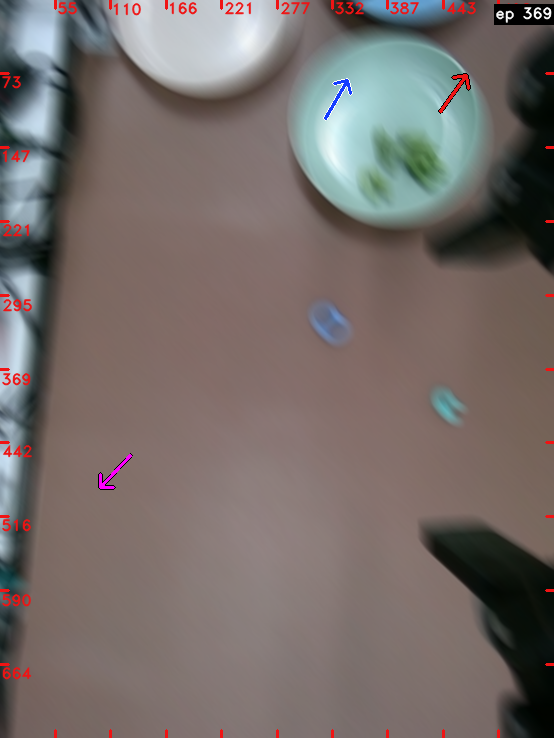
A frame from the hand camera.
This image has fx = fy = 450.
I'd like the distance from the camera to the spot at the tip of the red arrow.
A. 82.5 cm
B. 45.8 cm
B
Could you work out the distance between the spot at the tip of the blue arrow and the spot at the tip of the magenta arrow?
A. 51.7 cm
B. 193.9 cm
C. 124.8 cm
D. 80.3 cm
A
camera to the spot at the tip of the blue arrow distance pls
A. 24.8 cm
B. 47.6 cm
B
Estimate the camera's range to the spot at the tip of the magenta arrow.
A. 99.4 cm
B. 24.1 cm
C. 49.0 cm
C
